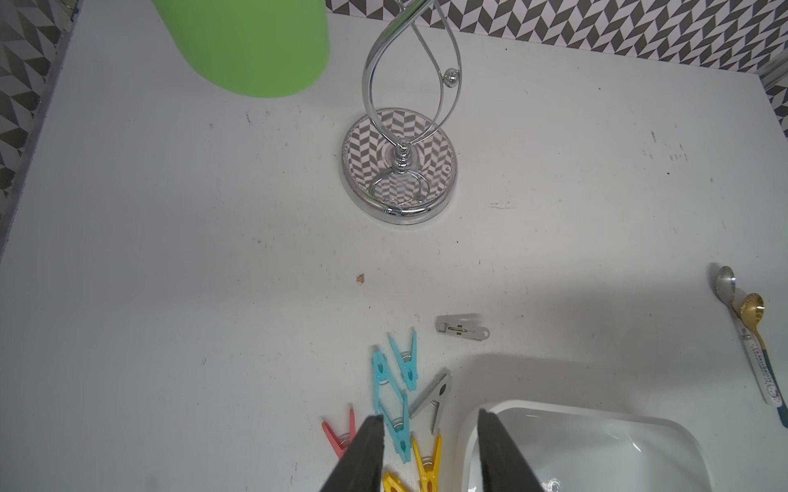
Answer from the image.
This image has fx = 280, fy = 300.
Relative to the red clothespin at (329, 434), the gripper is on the right.
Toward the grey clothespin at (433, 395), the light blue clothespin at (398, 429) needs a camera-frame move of 37 mm to the right, 27 mm up and 12 mm forward.
